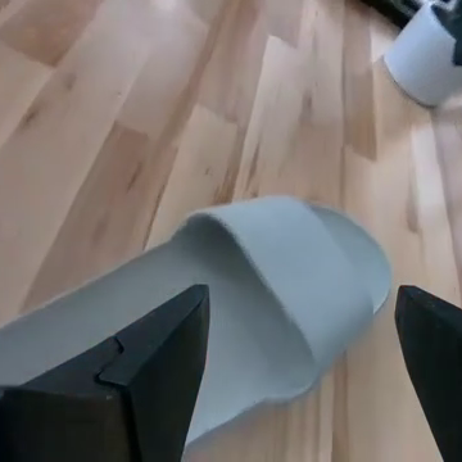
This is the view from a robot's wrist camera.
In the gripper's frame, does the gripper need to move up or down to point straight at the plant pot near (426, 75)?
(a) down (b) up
(b)
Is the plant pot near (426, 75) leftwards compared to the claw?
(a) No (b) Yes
(a)
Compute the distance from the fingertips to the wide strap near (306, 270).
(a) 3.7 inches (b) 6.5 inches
(a)
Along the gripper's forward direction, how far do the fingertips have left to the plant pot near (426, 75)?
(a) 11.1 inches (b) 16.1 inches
(b)
